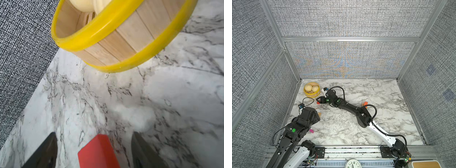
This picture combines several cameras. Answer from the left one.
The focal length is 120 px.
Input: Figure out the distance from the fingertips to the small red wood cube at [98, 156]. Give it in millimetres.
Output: 20 mm away.
